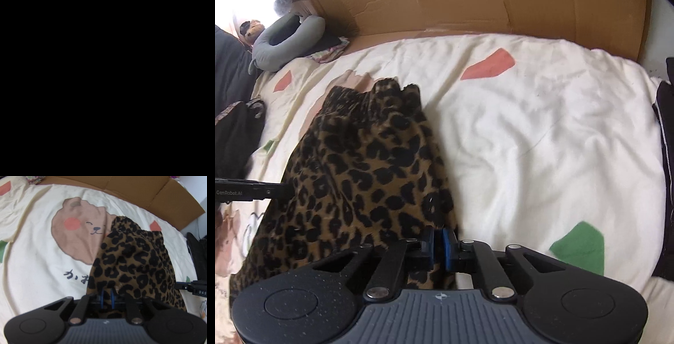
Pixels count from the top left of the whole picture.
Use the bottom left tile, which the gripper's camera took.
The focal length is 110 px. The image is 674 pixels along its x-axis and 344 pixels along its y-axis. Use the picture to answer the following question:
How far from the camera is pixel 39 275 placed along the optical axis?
14.8 cm

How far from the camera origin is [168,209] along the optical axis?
379 mm

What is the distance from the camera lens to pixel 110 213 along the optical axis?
0.910 feet

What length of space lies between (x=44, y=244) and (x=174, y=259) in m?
0.380

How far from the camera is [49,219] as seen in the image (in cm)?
19.8

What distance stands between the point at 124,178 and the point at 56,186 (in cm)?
26.6

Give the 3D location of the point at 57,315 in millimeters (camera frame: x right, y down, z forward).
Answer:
(-33, 39, 62)

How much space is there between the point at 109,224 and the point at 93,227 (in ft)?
0.161

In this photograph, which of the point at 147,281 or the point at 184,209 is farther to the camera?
the point at 184,209

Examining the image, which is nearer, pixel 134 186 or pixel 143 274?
pixel 143 274

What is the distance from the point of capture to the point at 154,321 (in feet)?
0.174

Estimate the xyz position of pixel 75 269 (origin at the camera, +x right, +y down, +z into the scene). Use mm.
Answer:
(-47, 17, 175)

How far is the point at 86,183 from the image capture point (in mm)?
376

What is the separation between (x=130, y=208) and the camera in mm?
338

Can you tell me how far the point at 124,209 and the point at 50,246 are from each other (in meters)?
0.263

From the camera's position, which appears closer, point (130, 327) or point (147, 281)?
point (130, 327)

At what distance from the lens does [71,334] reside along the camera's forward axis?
0.046 meters
